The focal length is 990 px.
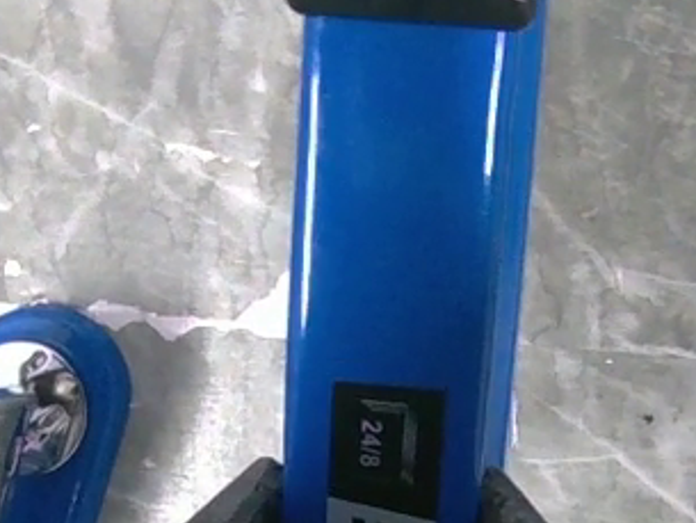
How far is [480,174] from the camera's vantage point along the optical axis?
0.105 meters

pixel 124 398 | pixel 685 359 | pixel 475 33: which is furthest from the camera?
pixel 124 398

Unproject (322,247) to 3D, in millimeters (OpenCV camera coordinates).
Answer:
(-3, -1, 109)

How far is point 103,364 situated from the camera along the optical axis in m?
0.212

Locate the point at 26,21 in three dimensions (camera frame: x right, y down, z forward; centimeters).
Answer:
(-6.8, -5.0, 22.1)

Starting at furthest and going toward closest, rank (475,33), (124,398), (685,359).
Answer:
(124,398)
(685,359)
(475,33)

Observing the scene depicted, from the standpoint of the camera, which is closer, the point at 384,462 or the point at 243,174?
the point at 384,462

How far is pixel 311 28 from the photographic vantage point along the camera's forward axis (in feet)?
0.344

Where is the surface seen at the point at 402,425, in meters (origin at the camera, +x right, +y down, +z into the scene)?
(0.006, 0.019, 0.112)

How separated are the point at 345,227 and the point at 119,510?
0.134 m

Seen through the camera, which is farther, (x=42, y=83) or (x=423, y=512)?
(x=42, y=83)

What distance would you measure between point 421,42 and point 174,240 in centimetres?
12.1

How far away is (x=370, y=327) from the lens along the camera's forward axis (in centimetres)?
11.0

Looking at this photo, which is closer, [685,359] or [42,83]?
[685,359]

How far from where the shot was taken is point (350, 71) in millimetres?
105

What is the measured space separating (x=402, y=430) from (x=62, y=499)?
0.124 meters

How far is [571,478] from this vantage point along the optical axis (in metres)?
0.197

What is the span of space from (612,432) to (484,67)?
11.5 cm

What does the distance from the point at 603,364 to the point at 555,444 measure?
0.019 metres

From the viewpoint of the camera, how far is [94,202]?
0.218 meters

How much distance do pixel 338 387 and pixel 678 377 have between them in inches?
4.19

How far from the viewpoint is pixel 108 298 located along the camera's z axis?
21.7 centimetres

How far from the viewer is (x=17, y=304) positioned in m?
0.222
